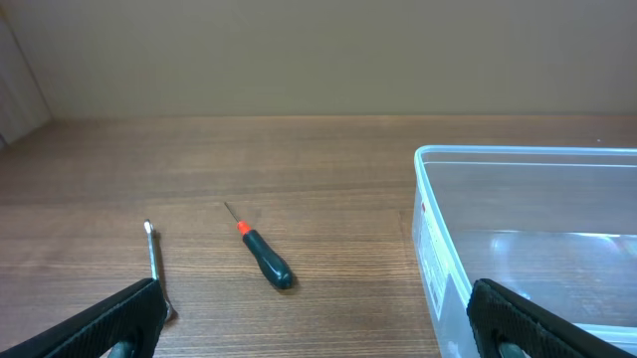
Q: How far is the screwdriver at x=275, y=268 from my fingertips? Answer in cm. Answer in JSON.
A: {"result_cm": 20.6}
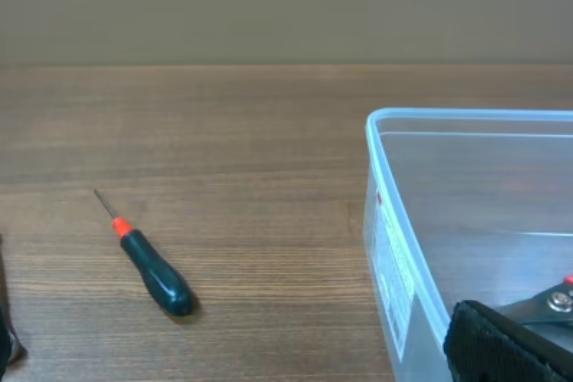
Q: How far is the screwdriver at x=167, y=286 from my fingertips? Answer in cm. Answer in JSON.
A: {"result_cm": 20.7}
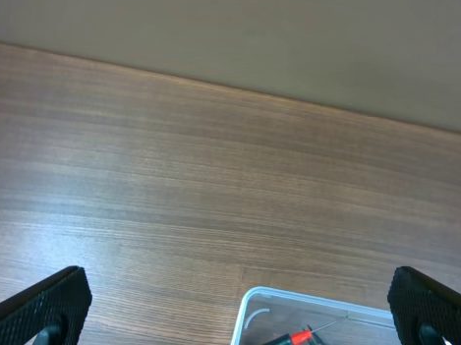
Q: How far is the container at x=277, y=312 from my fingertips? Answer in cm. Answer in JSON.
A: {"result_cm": 35.0}
